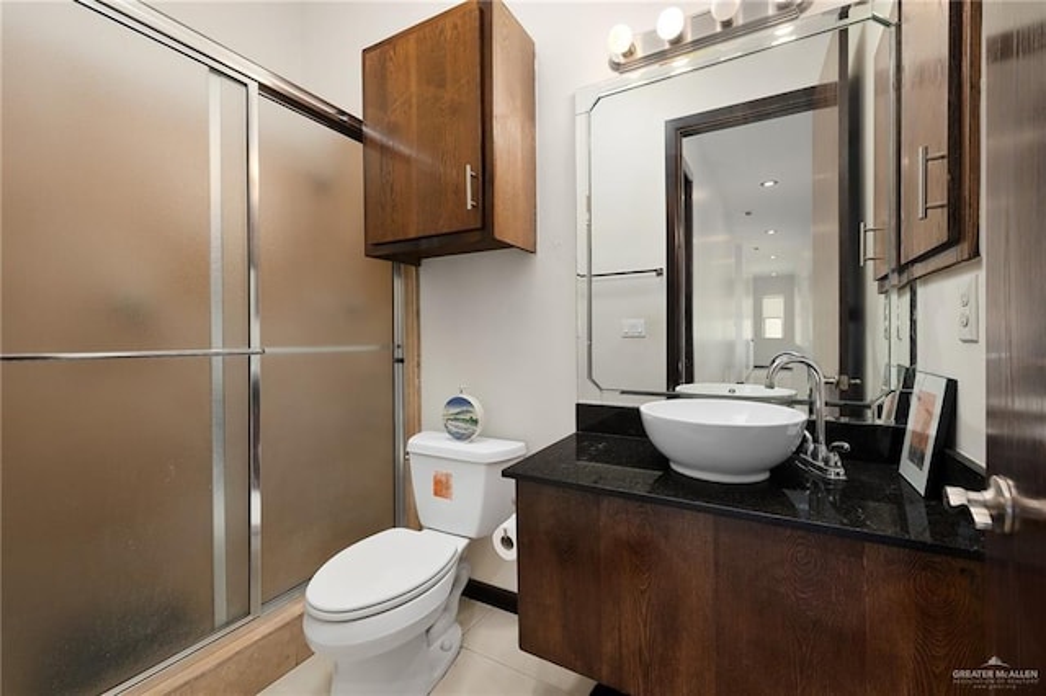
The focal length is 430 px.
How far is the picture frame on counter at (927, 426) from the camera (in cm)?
96.7
